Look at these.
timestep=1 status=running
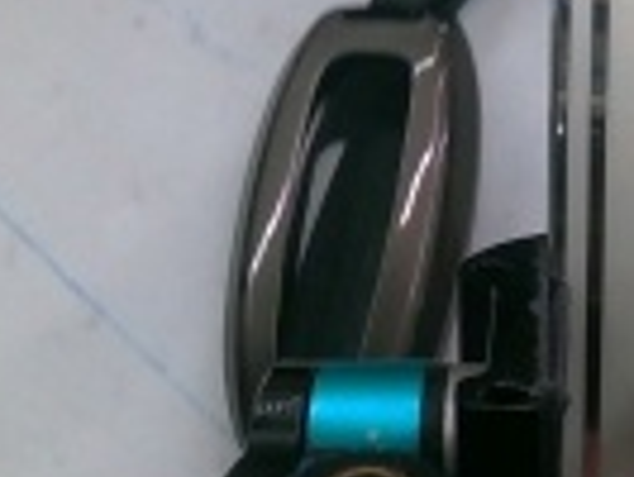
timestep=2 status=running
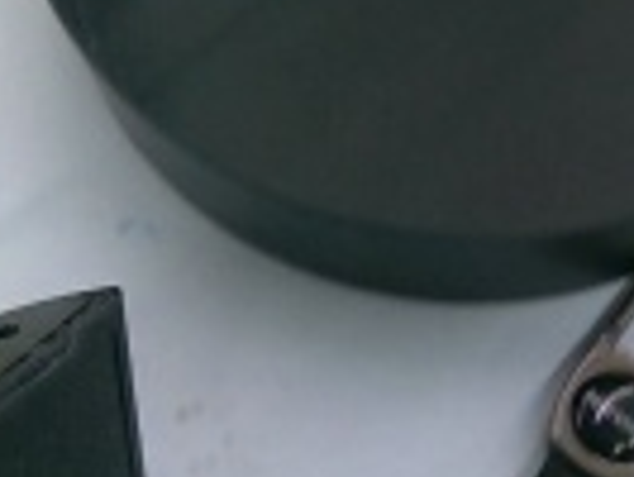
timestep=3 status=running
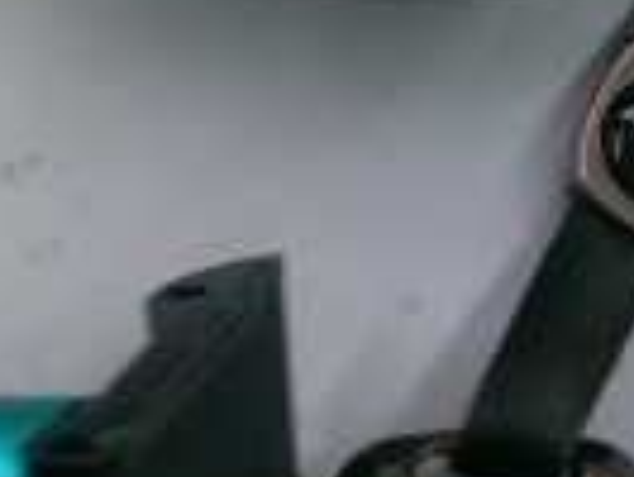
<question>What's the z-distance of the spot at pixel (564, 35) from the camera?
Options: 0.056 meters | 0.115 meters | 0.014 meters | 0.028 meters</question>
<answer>0.115 meters</answer>
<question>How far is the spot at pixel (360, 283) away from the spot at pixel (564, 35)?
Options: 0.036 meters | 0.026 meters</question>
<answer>0.036 meters</answer>
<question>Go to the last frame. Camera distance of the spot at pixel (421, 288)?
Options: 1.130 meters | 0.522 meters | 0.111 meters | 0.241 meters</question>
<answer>0.111 meters</answer>
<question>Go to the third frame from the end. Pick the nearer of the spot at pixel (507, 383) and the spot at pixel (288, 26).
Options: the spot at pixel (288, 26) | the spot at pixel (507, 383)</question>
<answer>the spot at pixel (507, 383)</answer>
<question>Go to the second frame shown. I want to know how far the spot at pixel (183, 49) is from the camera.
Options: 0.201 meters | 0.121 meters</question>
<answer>0.201 meters</answer>
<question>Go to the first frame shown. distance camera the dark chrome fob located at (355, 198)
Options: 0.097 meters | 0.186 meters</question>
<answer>0.186 meters</answer>
